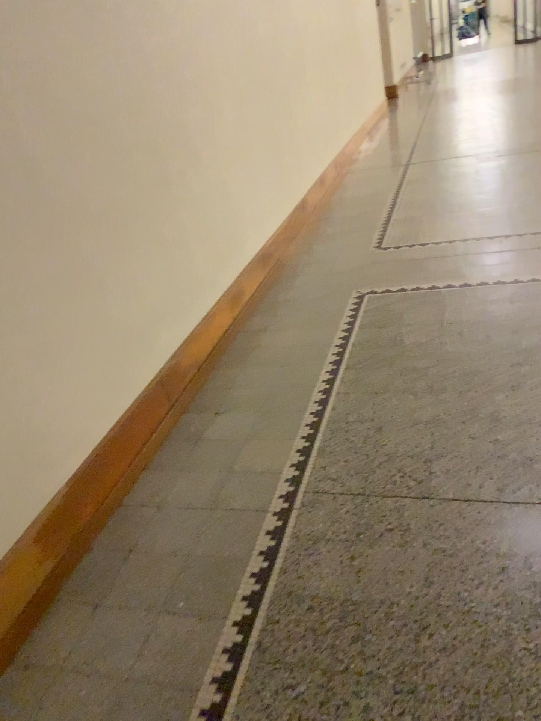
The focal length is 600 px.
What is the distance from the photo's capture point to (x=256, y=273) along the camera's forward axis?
3.64m

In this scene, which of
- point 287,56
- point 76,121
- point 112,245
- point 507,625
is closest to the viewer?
point 507,625

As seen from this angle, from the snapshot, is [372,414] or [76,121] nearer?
[76,121]

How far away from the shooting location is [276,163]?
13.6 ft

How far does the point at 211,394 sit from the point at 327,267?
4.92 feet

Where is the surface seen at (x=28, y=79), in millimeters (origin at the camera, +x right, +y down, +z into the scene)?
(-730, -829, 1805)

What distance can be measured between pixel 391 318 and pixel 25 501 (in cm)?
194

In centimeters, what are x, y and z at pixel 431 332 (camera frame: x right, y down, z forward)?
(76, -10, 280)

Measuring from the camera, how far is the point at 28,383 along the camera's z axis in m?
1.76

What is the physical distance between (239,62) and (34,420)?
8.60 feet

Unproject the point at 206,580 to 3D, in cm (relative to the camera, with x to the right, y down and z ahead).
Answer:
(-18, 66, 172)

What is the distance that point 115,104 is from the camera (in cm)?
224

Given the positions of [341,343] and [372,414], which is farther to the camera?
[341,343]

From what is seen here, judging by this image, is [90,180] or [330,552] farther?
[90,180]

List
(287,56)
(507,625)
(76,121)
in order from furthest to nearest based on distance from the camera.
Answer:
(287,56) > (76,121) > (507,625)

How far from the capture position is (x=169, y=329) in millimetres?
2604

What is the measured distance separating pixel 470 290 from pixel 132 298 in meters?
1.79

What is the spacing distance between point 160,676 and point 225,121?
2733 mm

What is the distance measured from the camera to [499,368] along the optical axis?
94.7 inches

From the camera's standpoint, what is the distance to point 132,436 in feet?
7.39

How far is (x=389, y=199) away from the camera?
484 cm

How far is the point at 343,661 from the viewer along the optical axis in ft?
4.63

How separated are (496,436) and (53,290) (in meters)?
1.54
